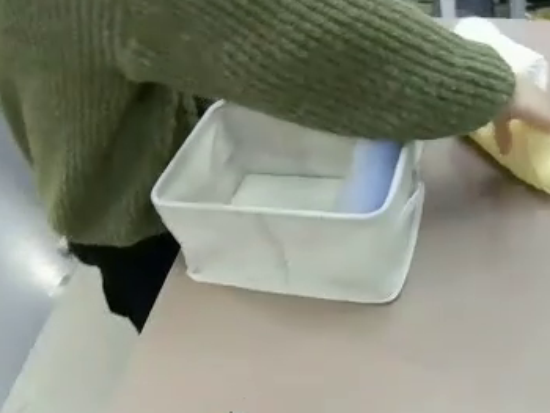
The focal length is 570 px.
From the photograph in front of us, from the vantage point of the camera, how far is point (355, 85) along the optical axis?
0.524 m

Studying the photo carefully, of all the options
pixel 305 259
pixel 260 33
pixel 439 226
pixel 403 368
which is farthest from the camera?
pixel 439 226

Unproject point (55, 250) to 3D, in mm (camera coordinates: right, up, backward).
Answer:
(-919, -168, -2267)

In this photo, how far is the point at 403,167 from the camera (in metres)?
0.601

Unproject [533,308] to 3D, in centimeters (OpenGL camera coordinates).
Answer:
(28.9, -11.3, -58.7)

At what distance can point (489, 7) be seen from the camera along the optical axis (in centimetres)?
246.5

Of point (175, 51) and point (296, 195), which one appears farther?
point (296, 195)

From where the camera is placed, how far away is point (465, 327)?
23.25 inches

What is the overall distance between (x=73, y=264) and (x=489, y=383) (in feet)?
6.332

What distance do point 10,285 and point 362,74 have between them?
82.05 inches

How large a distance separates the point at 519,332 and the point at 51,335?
172.5 centimetres

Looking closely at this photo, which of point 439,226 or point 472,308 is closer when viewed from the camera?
point 472,308

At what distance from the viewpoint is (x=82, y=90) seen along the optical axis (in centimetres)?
64.8

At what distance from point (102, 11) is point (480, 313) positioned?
0.519 m

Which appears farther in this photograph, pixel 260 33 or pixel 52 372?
pixel 52 372

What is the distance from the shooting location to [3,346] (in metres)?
1.934

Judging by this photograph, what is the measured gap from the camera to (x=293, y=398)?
1.888 ft

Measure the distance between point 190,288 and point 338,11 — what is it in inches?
15.60

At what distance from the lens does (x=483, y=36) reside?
0.898 metres

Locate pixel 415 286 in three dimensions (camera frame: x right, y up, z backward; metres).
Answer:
(0.164, -0.093, -0.649)

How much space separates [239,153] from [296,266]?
0.818ft

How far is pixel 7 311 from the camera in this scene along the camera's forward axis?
2067mm

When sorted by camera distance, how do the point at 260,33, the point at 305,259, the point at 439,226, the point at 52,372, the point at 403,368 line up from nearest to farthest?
the point at 260,33, the point at 403,368, the point at 305,259, the point at 439,226, the point at 52,372
